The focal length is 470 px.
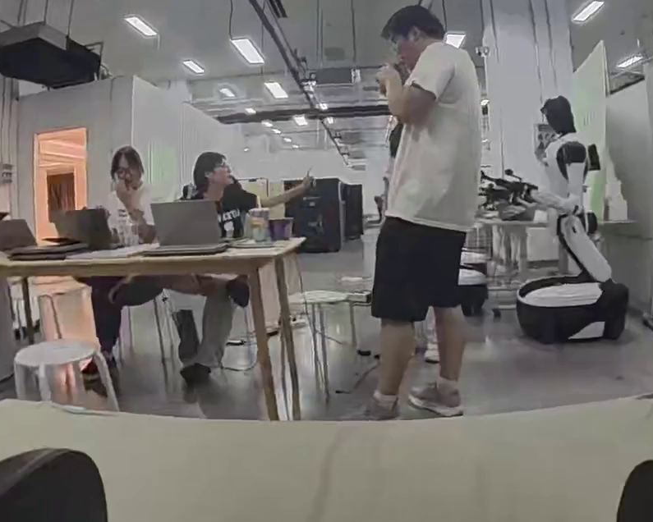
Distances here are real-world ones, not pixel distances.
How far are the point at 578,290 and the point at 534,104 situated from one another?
3.586 metres

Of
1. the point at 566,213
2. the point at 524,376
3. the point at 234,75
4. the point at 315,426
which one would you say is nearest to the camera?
the point at 315,426

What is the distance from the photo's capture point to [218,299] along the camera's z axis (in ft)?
8.042

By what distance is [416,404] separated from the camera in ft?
6.272

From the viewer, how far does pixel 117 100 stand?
6350 millimetres

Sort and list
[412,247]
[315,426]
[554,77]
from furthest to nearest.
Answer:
[554,77] > [412,247] > [315,426]

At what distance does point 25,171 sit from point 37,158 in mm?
301

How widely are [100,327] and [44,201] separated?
5.802 metres

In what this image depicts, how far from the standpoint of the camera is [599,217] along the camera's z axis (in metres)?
2.940

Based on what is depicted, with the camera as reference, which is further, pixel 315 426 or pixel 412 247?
pixel 412 247

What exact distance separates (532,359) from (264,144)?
6.986 metres

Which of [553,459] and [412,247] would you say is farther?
[412,247]

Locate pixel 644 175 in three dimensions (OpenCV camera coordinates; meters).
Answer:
(2.139, -0.564, 2.640)

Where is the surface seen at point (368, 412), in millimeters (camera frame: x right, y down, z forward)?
(165, 622, 1850)

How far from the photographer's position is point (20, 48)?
16.662 ft

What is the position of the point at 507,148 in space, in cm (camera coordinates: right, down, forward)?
(223.1, -139.6, 539.4)

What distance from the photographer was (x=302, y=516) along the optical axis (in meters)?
0.590

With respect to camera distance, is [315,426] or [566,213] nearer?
[315,426]

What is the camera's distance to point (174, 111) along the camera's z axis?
24.173ft

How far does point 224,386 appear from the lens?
2347mm

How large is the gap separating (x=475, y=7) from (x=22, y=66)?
21.933 ft

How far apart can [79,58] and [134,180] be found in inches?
190.01

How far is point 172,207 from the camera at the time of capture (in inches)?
79.86
